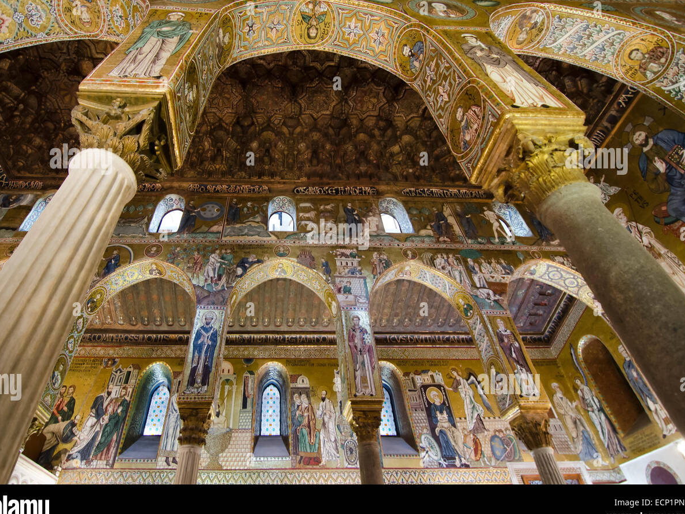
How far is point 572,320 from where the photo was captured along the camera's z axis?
430 inches

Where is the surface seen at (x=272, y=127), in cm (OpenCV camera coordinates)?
(-169, -313, 970)

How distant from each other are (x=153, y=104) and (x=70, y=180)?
118 centimetres

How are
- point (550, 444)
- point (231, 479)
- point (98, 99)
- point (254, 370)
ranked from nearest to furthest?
point (98, 99)
point (550, 444)
point (231, 479)
point (254, 370)

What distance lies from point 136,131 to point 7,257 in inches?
231

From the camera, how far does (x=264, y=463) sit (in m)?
8.54

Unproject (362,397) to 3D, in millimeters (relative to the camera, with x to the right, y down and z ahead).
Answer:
(314, 2213, 6263)

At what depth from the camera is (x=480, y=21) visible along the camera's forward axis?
20.2 feet

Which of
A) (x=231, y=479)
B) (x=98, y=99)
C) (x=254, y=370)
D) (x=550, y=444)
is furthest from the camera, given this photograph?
(x=254, y=370)

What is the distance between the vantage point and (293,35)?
6.44 metres

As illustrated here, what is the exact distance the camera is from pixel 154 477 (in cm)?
833

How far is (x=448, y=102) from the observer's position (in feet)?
18.2

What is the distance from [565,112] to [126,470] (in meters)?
10.0

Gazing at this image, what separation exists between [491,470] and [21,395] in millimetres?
9677

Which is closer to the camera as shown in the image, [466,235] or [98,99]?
[98,99]

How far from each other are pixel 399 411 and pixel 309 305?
356 centimetres

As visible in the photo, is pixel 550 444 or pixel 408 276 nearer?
pixel 550 444

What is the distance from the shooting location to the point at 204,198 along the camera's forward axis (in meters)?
9.32

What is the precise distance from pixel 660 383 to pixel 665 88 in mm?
6021

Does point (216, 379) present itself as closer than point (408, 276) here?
Yes

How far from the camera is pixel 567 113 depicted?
13.8 feet

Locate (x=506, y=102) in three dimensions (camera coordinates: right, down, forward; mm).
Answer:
(1786, -1677, 4390)

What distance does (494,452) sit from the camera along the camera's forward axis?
940 centimetres
